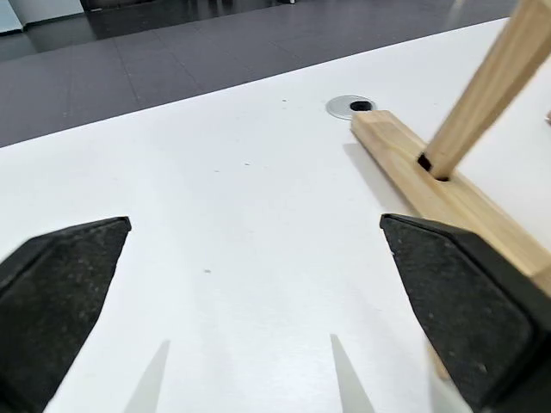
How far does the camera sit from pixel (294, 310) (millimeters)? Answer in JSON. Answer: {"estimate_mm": 160}
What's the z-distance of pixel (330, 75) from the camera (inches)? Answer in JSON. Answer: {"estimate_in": 16.3}
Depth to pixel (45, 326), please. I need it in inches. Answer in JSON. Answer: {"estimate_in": 2.4}
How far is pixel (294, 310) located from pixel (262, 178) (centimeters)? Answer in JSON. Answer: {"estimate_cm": 13.1}
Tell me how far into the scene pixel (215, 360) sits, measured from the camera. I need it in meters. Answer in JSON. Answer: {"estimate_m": 0.142}
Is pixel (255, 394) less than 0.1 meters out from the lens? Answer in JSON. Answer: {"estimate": false}
